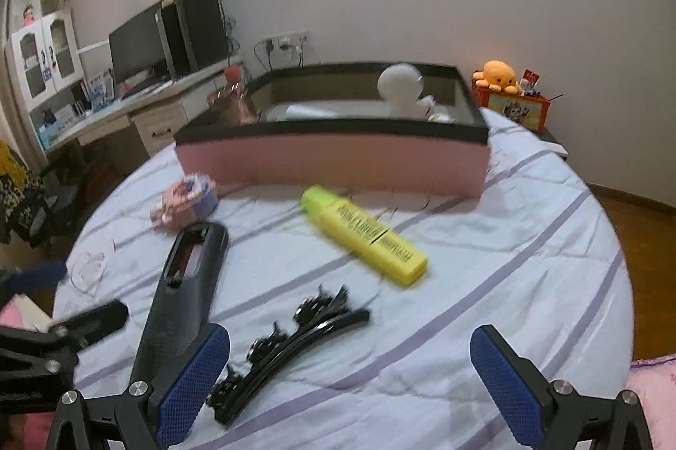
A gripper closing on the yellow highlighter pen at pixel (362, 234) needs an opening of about 0.026 meters.
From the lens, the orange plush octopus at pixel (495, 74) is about 0.879 meters away.
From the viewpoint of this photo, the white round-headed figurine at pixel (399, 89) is 0.251 meters away.
